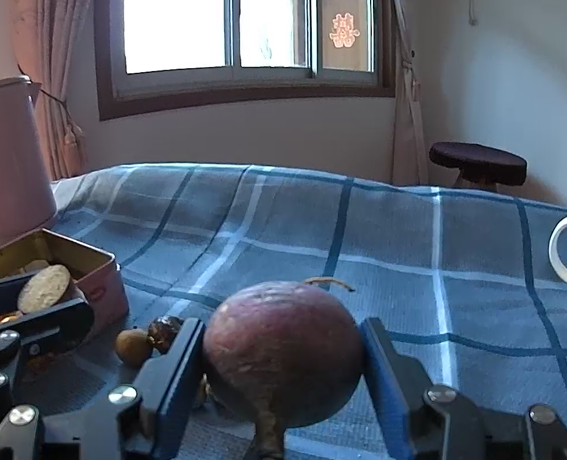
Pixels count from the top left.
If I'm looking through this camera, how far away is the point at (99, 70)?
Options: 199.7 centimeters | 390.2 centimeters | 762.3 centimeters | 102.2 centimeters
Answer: 102.2 centimeters
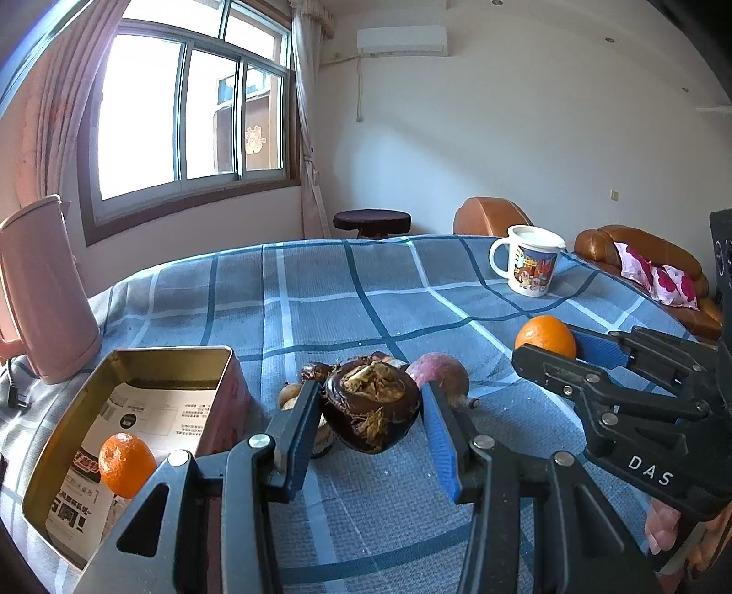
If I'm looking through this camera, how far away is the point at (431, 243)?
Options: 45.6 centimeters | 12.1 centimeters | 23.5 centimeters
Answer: 45.6 centimeters
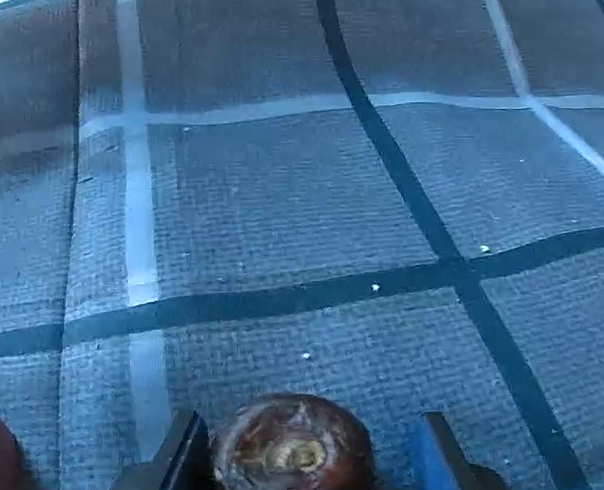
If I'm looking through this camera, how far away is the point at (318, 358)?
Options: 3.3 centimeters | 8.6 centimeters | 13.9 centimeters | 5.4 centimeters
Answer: 13.9 centimeters
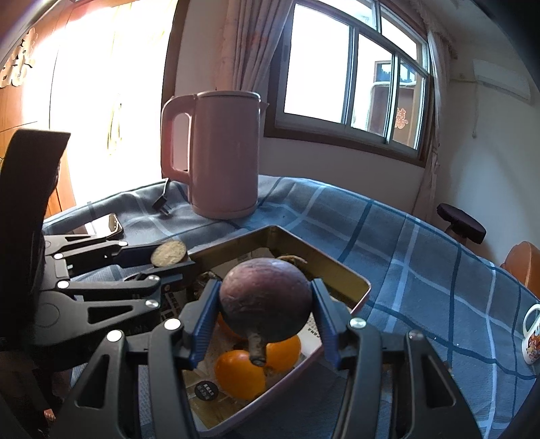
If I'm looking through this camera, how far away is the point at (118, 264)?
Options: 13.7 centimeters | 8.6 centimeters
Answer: 13.7 centimeters
